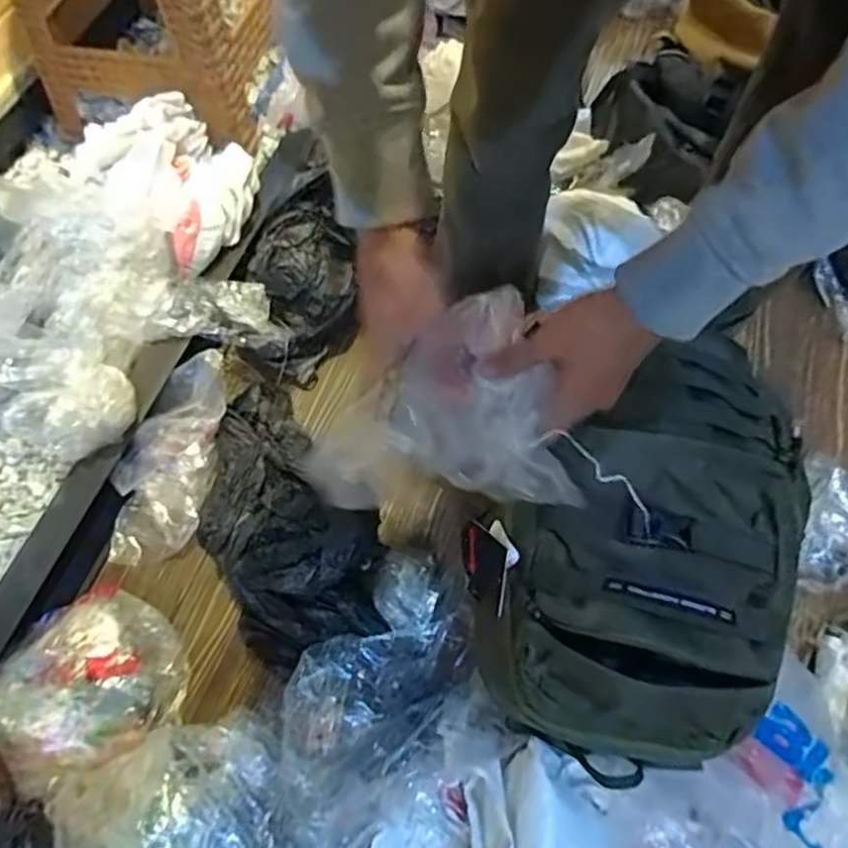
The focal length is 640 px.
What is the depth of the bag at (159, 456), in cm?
83.7
